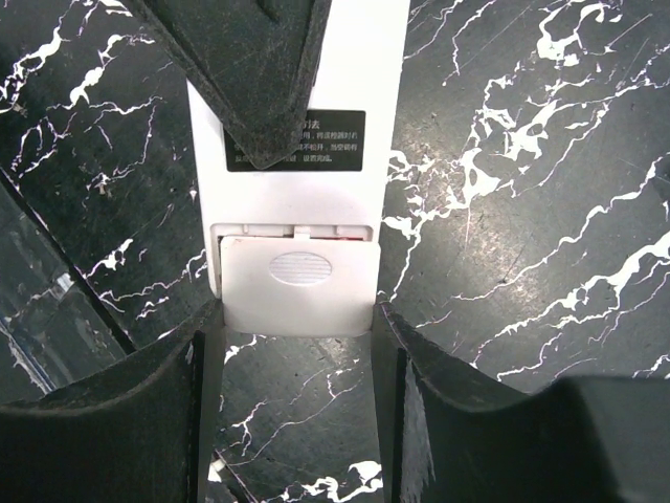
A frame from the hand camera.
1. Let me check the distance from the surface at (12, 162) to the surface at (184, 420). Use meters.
about 0.292 meters
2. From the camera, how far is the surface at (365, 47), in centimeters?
about 10.7 centimeters
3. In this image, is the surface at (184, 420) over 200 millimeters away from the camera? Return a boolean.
false
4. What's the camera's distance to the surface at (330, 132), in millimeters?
about 118 millimeters
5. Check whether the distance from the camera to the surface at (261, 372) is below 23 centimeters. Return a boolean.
false
